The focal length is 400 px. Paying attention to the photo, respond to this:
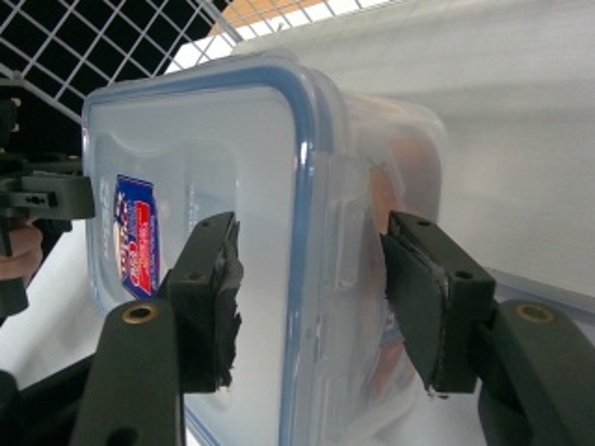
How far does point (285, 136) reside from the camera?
91 millimetres

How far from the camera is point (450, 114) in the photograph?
0.193 meters

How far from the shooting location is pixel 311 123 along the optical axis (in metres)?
0.083

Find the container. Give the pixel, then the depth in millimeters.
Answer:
[192,140], 140 millimeters

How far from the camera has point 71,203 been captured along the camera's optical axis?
21.1 centimetres

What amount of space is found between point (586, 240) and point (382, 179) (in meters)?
0.085

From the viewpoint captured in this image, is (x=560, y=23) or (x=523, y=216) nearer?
(x=523, y=216)

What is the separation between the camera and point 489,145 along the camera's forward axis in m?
0.173

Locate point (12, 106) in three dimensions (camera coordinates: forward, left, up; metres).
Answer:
(0.270, 0.199, 0.081)

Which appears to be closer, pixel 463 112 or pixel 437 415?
pixel 437 415

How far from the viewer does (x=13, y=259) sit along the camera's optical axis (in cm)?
26.8

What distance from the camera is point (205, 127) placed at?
5.04 inches

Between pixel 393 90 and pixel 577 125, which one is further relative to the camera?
pixel 393 90

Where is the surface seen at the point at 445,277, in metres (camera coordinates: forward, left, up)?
(0.074, -0.026, -0.010)

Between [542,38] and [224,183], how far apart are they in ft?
0.519

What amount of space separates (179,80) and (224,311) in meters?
0.097

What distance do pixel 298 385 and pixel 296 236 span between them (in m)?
0.034

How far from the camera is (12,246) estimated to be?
257mm
